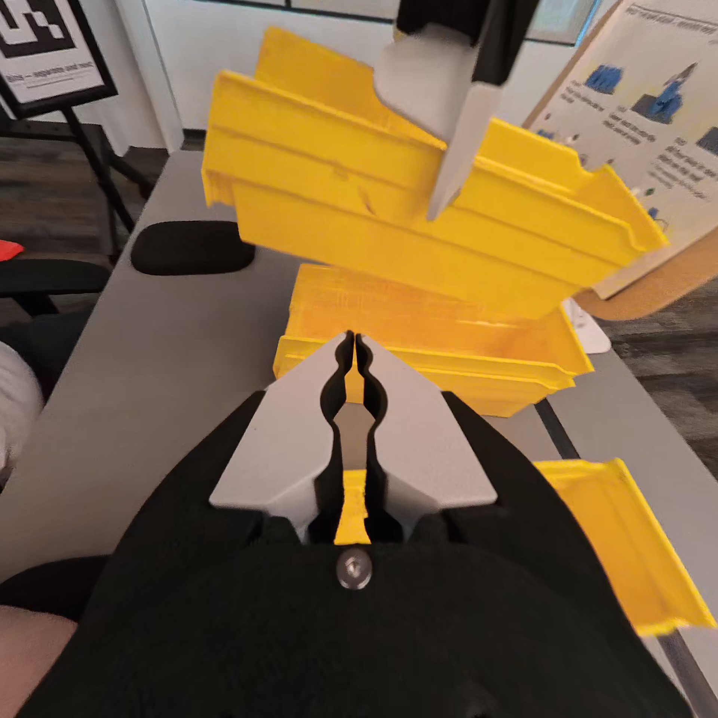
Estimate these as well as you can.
Guess how far pixel (687, 432) is from the lens. Answer: 123.8 centimetres.
Guess how far pixel (319, 146) is from the lens. Answer: 16.2 centimetres.
Guess how far pixel (172, 164) is from the lens. Answer: 67.6 centimetres.
Guess how far pixel (713, 309) is from the lens. Answer: 175.9 centimetres.
Guess how far pixel (365, 94) is from the lens. Answer: 21.6 centimetres.
